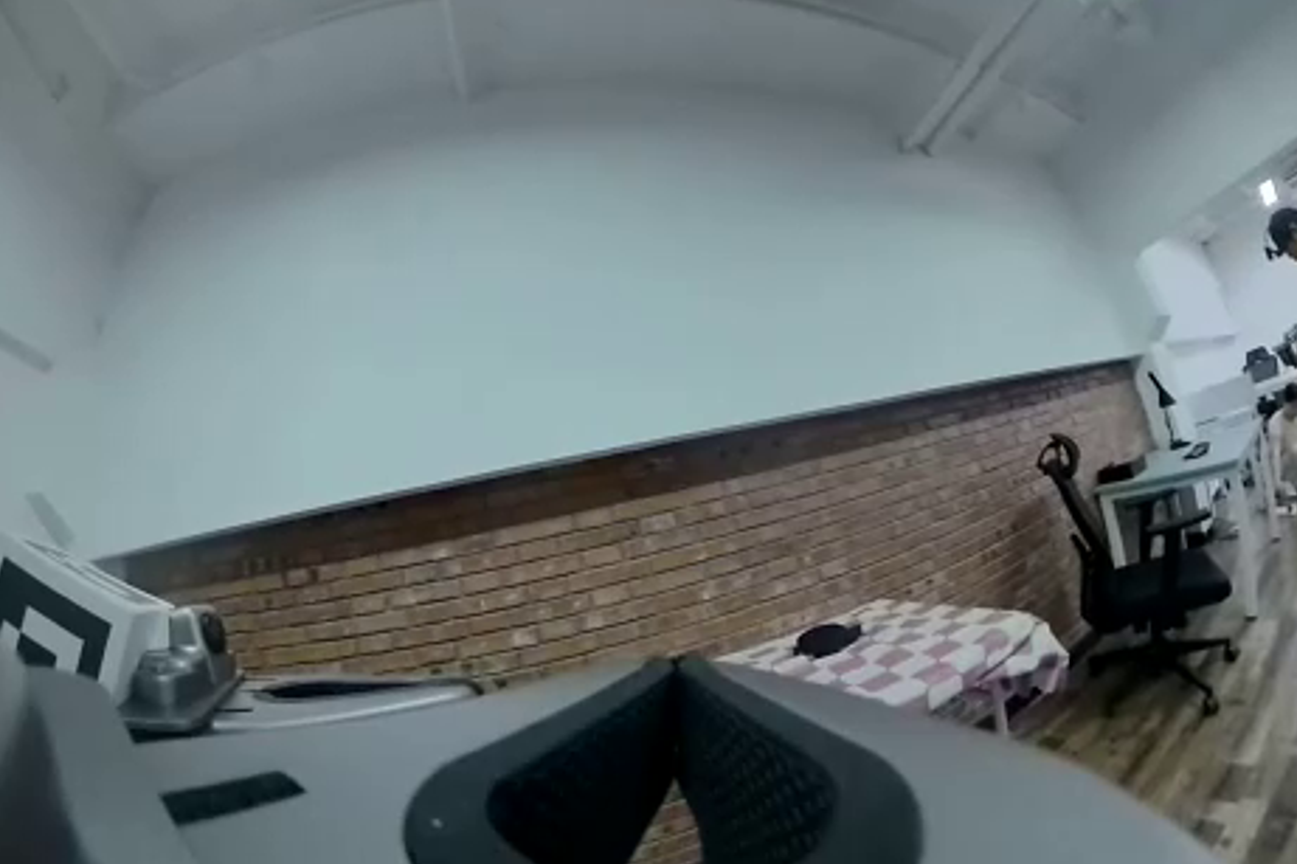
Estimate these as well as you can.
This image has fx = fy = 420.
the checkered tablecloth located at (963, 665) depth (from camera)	28.5 inches.
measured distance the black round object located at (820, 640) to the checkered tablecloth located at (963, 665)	15.1 inches.
